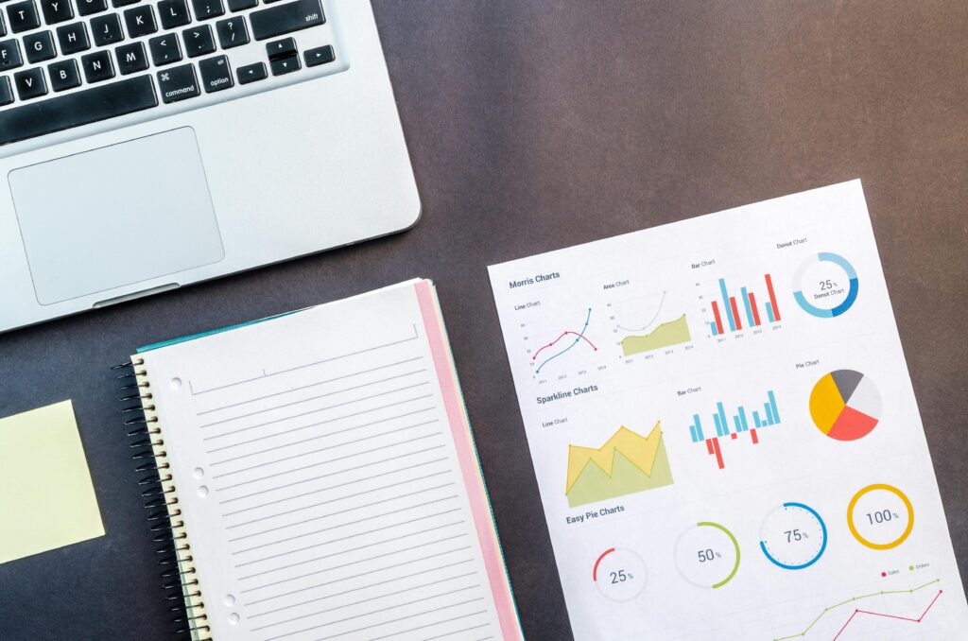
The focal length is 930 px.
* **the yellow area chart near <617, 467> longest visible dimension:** 5.7 centimetres.
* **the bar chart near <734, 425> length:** 5.0 centimetres.
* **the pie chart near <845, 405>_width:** 3.9 centimetres.
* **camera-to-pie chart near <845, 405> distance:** 51.0 centimetres.
